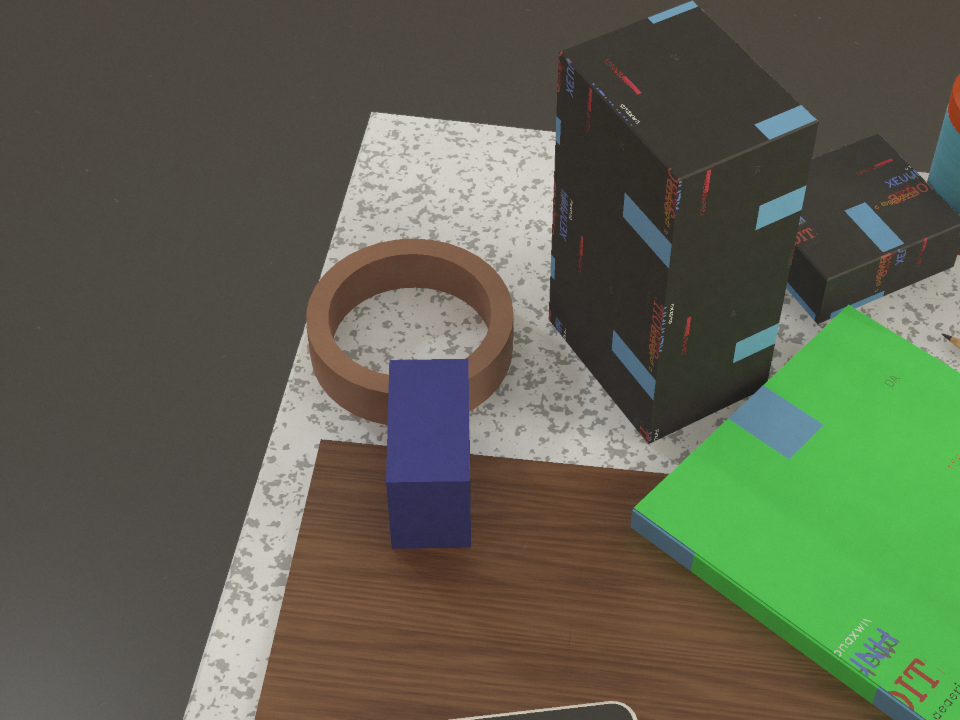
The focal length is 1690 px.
> The spot at pixel (845,563) is how far from the camera?
A. 128 cm
B. 71 cm
C. 21 cm
D. 39 cm
B
> If you stretched a string from the box at (867,229) straight to the block at (428,454), how long would it be?
A. 25 cm
B. 16 cm
A
> Camera-to-block at (428,454) range?
A. 70 cm
B. 99 cm
C. 141 cm
A
> Which has the larger distance to the camera, the spot at pixel (199,426) or the box at (867,229)?
A. the box at (867,229)
B. the spot at pixel (199,426)
B
> Of the spot at pixel (402,54) and the spot at pixel (509,343), which is a longer way from the camera?
A. the spot at pixel (509,343)
B. the spot at pixel (402,54)
B
> The spot at pixel (461,475) or the spot at pixel (865,156): which one is farther away from the camera?
A. the spot at pixel (865,156)
B. the spot at pixel (461,475)
A
> Please tell me the depth of the spot at pixel (872,494) as seen from the camera.
A. 103 cm
B. 73 cm
C. 204 cm
D. 145 cm
B
